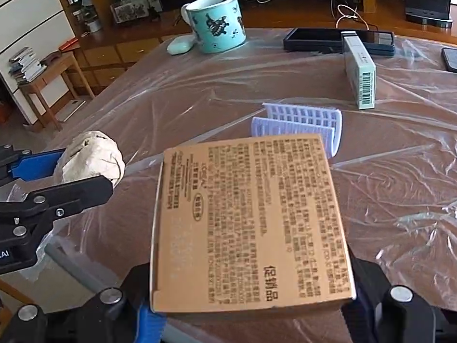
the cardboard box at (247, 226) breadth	5.6 cm
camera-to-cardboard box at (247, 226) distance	8.3 cm
